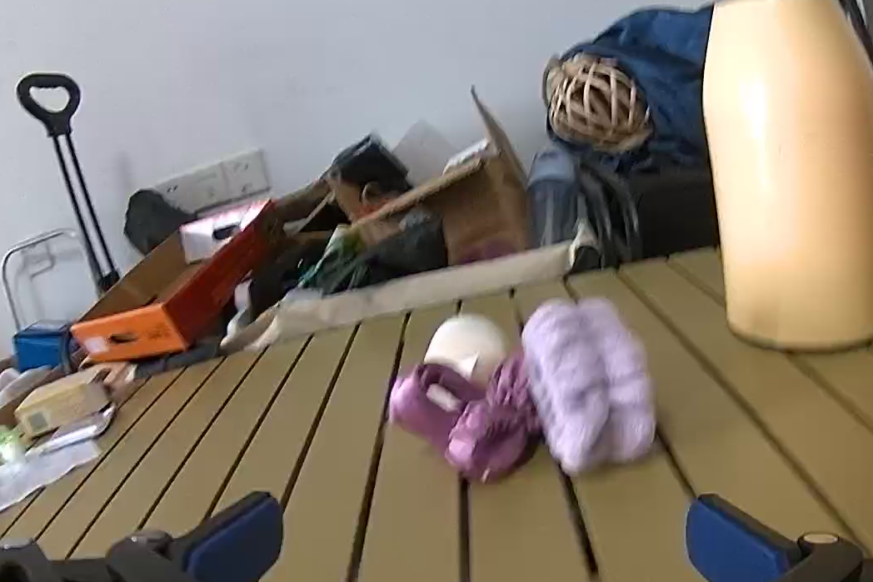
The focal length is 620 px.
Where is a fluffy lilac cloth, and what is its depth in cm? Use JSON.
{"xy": [584, 362], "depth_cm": 32.5}
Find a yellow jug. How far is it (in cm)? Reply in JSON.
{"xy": [792, 103], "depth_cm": 34.7}
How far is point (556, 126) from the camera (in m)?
1.087
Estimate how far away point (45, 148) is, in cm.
111.2
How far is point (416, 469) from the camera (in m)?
0.389
